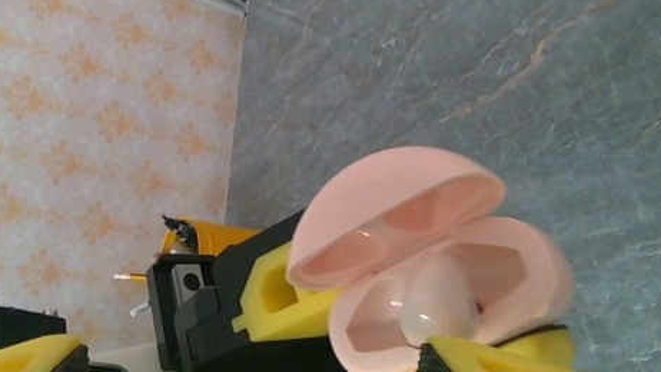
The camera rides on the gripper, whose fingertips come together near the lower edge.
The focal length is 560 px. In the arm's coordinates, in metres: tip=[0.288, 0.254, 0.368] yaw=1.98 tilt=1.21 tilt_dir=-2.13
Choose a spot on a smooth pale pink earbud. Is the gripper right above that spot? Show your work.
Smooth pale pink earbud: pixel (439, 304)
Going straight down, the gripper lands at: (392, 367)
Offset right in the picture ≈ 0.011 m
Offset up in the picture ≈ 0.011 m
Picture right, in the arm's axes = (cos(yaw), sin(yaw)) = (cos(1.98), sin(1.98)) = (-0.398, 0.917)
Picture up, in the arm's axes = (-sin(yaw), cos(yaw)) = (-0.917, -0.398)
Move = offset right × picture right + offset up × picture up = 0.011 × (-0.398, 0.917) + 0.011 × (-0.917, -0.398) = (-0.014, 0.006) m
Target = tip + move = (0.288, 0.254) + (-0.014, 0.006) = (0.274, 0.260) m
Distance to move = √((-0.014)² + 0.006²) = 0.015 m
Lined up (within 0.02 m)? 0.015 < 0.02, so yes
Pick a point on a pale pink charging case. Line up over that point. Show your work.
Pale pink charging case: pixel (398, 232)
Going straight down, the gripper lands at: (392, 367)
Offset right in the picture ≈ 0.008 m
Offset up in the picture ≈ 0.025 m
Picture right, in the arm's axes = (cos(yaw), sin(yaw)) = (cos(1.98), sin(1.98)) = (-0.398, 0.917)
Picture up, in the arm's axes = (-sin(yaw), cos(yaw)) = (-0.917, -0.398)
Move = offset right × picture right + offset up × picture up = 0.008 × (-0.398, 0.917) + 0.025 × (-0.917, -0.398) = (-0.026, -0.003) m
Target = tip + move = (0.288, 0.254) + (-0.026, -0.003) = (0.262, 0.251) m
Distance to move = √((-0.026)² + (-0.003)²) = 0.026 m
Lined up already (within 0.02 m)? 0.026 ≥ 0.02, so no
